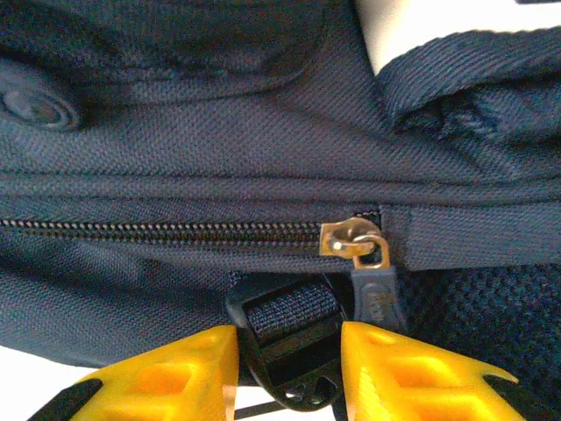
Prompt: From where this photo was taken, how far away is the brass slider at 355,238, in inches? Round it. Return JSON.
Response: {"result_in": 4}

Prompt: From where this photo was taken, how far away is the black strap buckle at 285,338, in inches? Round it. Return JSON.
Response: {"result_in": 4}

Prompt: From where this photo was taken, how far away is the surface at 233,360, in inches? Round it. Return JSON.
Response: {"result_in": 3}

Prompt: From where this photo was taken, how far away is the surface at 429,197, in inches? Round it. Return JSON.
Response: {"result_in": 4}

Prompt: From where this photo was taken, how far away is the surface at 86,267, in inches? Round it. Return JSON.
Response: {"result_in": 4}

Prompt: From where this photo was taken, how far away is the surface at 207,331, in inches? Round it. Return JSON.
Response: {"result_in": 3}

